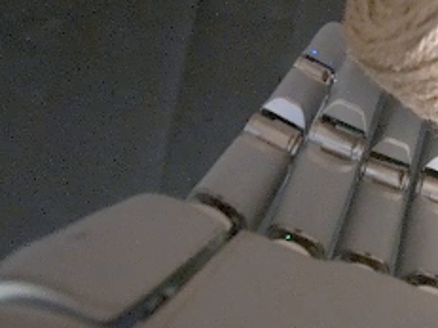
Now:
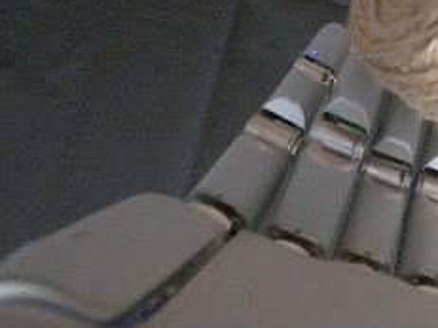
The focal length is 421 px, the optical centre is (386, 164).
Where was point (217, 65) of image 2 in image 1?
[191, 22]
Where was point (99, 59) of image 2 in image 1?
[74, 18]
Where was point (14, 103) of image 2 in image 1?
out of view
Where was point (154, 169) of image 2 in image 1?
[135, 125]
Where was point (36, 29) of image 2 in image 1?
out of view
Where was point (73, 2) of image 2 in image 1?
out of view
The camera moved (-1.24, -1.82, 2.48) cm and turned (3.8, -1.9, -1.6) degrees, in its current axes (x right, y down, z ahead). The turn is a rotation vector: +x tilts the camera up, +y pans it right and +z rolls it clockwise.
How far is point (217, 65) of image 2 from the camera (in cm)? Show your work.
Match in image 1: (191, 22)
Lens distortion: small, but non-square pixels can throw off triangulation
Estimated depth ≈ 39.5 cm
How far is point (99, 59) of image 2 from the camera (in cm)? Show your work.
Match in image 1: (74, 18)
Lens distortion: small, but non-square pixels can throw off triangulation
Estimated depth ≈ 37.5 cm
